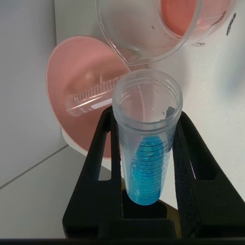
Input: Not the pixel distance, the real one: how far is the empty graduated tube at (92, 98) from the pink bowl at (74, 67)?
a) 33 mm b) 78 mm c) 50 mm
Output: c
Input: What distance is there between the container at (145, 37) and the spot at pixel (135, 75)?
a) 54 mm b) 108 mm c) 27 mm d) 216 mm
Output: b
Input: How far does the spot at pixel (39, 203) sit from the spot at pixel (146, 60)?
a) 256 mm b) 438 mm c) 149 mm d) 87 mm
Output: b
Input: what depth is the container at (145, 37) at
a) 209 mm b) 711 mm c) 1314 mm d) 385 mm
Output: a
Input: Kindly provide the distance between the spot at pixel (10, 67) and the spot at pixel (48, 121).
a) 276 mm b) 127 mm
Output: b
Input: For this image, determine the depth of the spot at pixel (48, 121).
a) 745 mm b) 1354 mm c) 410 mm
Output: c
